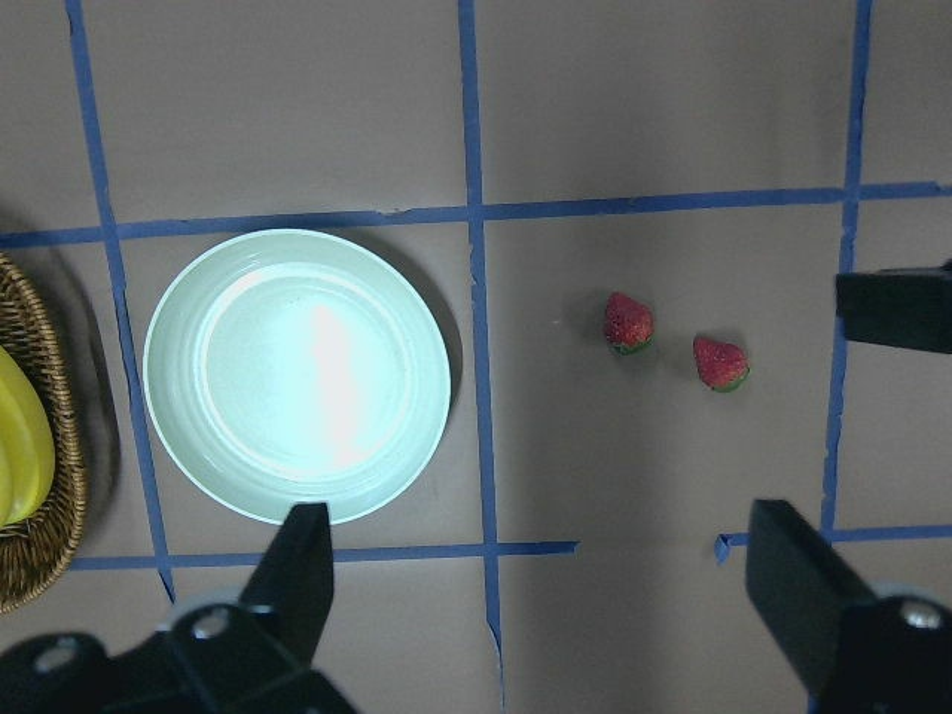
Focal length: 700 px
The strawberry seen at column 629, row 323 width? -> Maybe 3.1 centimetres.
